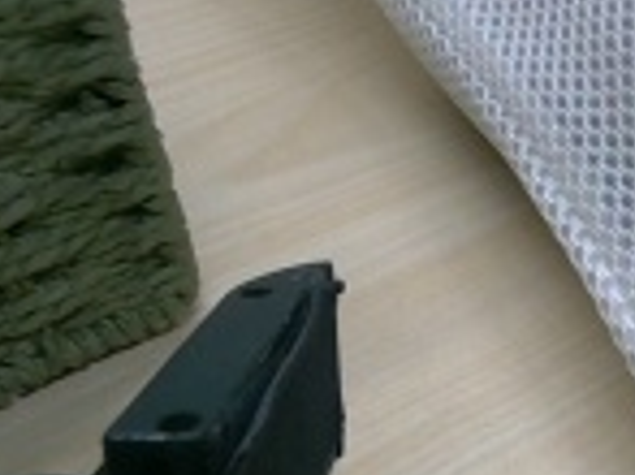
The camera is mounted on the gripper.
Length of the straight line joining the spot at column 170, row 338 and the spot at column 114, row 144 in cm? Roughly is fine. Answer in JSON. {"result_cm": 5}
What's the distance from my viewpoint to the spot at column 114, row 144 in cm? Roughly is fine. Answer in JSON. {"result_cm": 17}
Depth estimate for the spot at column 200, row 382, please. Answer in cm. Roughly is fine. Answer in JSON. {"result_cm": 8}
